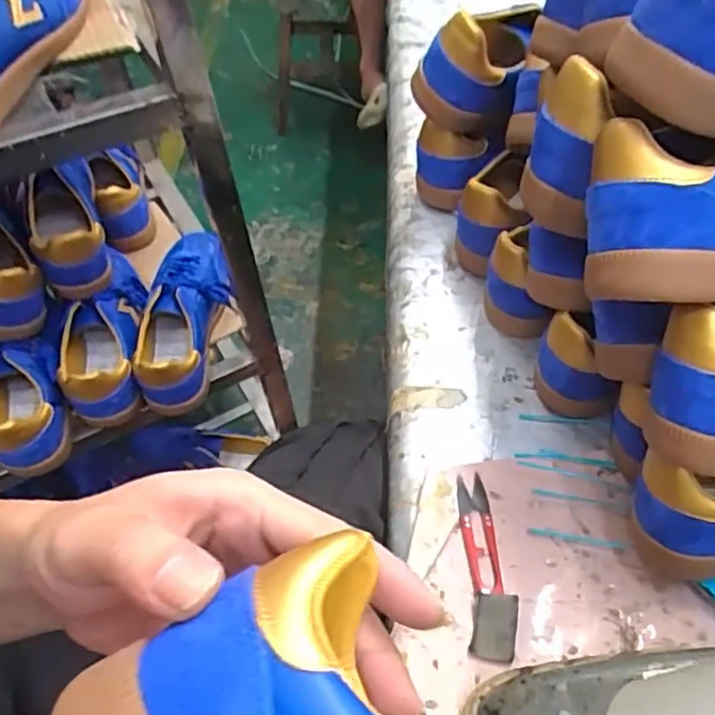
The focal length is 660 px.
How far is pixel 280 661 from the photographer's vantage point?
0.503 ft

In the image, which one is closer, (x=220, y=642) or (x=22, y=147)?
(x=220, y=642)

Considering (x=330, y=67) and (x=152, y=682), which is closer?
(x=152, y=682)

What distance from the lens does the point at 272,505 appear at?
0.232m

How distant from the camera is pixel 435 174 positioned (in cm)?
67.8

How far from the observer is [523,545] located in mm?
460

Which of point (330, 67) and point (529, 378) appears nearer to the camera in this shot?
point (529, 378)

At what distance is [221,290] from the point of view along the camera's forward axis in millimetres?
856

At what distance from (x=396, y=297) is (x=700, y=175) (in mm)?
348

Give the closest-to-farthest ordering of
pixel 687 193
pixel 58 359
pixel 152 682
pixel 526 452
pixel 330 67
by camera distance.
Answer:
pixel 152 682 < pixel 687 193 < pixel 526 452 < pixel 58 359 < pixel 330 67

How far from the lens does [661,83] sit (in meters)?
0.305

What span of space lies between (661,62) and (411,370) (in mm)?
325

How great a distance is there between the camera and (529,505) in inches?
18.84

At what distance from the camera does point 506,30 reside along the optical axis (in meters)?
0.621

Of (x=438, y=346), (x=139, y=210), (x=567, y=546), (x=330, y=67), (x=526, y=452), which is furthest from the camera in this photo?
(x=330, y=67)

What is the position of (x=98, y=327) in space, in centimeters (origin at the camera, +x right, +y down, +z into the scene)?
(-31.9, -3.3, 87.6)

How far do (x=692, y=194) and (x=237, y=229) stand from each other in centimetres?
49.3

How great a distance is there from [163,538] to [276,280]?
4.874 feet

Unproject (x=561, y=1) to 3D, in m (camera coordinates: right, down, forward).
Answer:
(0.142, -0.242, 0.455)

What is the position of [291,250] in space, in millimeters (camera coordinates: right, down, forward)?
(-158, -267, 1750)

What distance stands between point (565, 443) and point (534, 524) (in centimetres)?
8.0

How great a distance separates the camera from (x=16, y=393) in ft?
2.727

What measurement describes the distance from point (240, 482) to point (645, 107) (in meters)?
0.258
